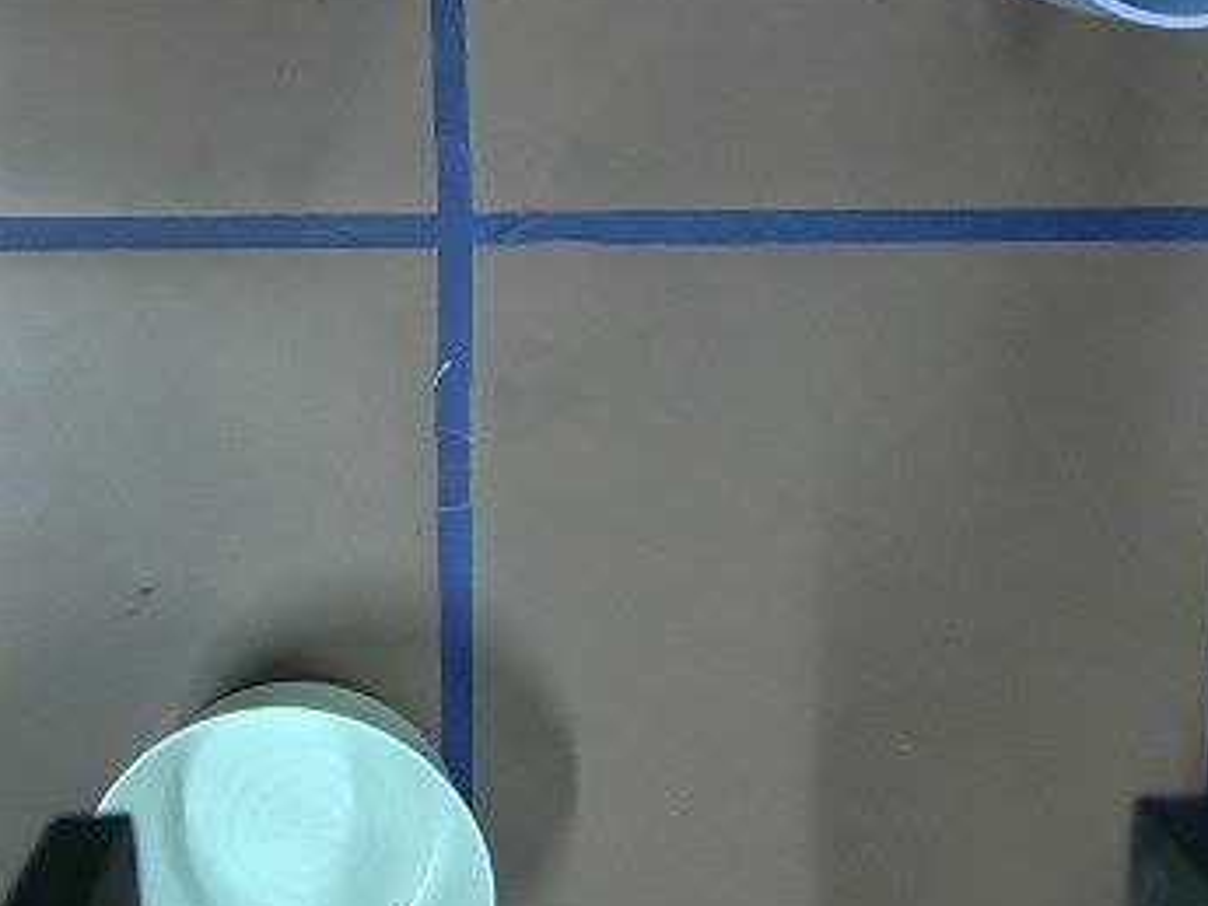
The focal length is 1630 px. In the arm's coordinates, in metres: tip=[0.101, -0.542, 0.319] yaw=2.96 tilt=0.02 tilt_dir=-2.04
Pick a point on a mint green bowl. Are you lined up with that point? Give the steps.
Mint green bowl: at (313, 858)
Where the gripper would land: (541, 357)
Gap right in the image: about -0.074 m
Gap up in the image: about -0.156 m
Image right, in the arm's axes = (cos(yaw), sin(yaw)) = (cos(2.96), sin(2.96)) = (-0.984, 0.181)
Image up, in the arm's axes = (-sin(yaw), cos(yaw)) = (-0.181, -0.984)
Move = gap right * image right + gap up * image up = -0.074 * (-0.984, 0.181) + (-0.156) * (-0.181, -0.984) = (0.101, 0.140) m
Target = tip + move = (0.101, -0.542) + (0.101, 0.140) = (0.202, -0.402) m
Length of the move = sqrt(0.101^2 + 0.140^2) = 0.173 m
Lined up (within 0.02 m)? 0.173 >= 0.02, so no
